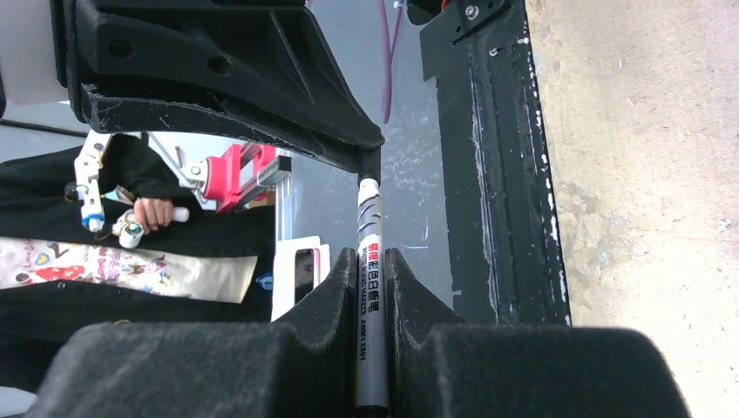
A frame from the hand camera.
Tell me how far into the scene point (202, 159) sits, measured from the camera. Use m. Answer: Around 0.961 metres.
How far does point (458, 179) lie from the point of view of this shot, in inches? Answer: Its depth is about 14.7 inches.
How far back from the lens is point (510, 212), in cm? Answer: Somewhere near 32.6 centimetres.
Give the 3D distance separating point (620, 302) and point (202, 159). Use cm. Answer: 95.4 centimetres or so.
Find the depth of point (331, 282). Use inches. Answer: Roughly 4.1 inches from the viewpoint.
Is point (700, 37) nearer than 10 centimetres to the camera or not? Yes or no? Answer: No.
